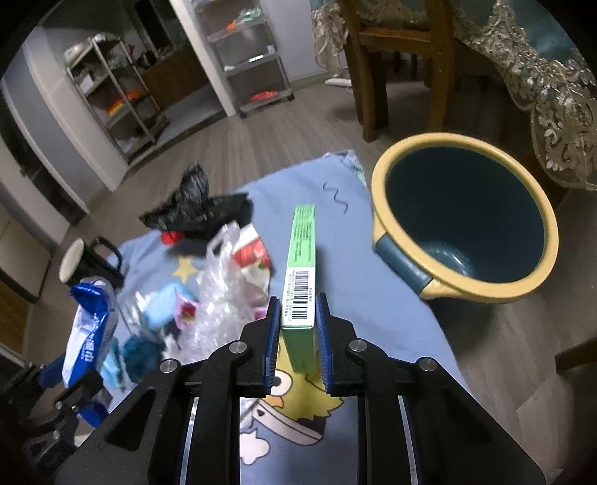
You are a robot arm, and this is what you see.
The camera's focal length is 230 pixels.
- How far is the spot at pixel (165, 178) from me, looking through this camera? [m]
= 1.061
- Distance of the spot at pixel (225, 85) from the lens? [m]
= 1.146
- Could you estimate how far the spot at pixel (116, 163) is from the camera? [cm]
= 142.3
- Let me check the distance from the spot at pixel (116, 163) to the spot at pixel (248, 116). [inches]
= 51.4
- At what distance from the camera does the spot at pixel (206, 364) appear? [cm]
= 6.5
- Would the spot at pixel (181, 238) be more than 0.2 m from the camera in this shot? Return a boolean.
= true
